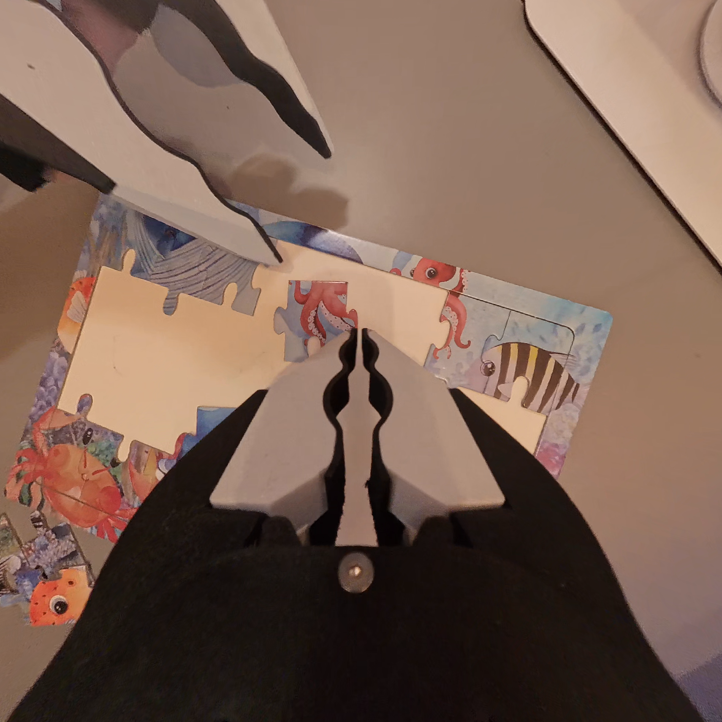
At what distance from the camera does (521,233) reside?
164mm

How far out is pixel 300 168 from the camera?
0.579 ft

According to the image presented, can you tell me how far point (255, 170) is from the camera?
0.179 meters

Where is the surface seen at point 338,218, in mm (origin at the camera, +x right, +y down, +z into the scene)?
(-13, -81, 174)

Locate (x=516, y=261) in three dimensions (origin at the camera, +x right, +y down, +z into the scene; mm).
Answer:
(83, -53, 164)

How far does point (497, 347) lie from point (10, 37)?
19.5 centimetres

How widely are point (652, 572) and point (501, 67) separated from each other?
10.82 inches

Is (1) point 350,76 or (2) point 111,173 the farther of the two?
(1) point 350,76

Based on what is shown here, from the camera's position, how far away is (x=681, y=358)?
0.155m

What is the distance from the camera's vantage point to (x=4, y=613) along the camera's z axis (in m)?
0.190

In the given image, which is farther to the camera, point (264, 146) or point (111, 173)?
point (264, 146)

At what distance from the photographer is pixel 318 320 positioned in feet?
0.572

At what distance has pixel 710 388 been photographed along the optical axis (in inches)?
6.06

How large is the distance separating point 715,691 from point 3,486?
0.410m

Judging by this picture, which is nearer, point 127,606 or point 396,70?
point 127,606

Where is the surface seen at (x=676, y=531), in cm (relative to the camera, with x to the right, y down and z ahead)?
(15.8, 8.5, 15.4)

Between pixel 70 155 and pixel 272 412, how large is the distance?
0.092 m

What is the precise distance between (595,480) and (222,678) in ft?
0.604

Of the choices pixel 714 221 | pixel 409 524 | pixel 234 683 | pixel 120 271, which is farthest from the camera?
pixel 120 271

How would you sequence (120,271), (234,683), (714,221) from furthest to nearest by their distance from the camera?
(120,271) > (714,221) > (234,683)

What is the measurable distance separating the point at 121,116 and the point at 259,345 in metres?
0.109

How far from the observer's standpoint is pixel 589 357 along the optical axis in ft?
0.524

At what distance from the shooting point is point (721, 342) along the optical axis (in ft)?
0.504
